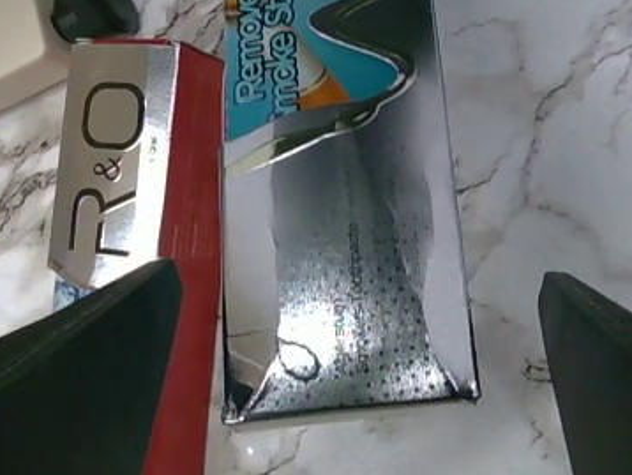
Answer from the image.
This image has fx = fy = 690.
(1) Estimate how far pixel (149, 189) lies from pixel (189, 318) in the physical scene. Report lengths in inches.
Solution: Just about 2.0 in.
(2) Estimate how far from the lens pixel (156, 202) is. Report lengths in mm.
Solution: 241 mm.
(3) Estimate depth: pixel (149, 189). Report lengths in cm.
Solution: Its depth is about 24.2 cm.
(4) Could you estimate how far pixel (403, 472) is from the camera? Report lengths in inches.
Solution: Estimated at 9.9 in.
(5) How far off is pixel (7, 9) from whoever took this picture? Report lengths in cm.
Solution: Around 28.4 cm.
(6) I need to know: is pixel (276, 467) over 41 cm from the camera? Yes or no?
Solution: no
